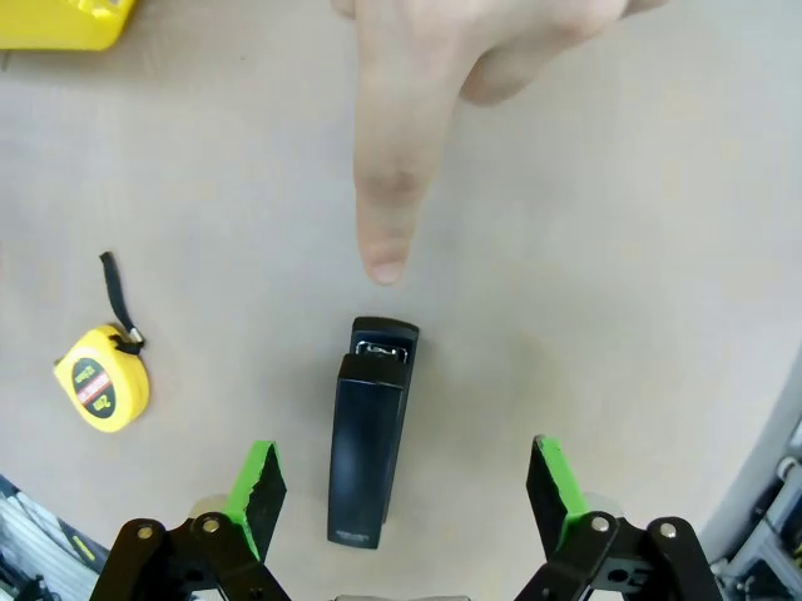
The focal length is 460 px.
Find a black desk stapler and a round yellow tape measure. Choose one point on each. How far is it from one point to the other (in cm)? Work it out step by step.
Black desk stapler: pixel (374, 378), depth ≈ 17.5 cm
Round yellow tape measure: pixel (102, 374), depth ≈ 22.0 cm
Difference in the image plane ≈ 16.1 cm
Depth difference = 22.0 − 17.5 = 4.5 cm
Distance = √(difference in the image plane² + depth difference²) = √(16.1² + 4.5²) = 16.7 cm
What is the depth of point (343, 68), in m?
0.199
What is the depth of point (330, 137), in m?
0.208
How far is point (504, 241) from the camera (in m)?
0.214
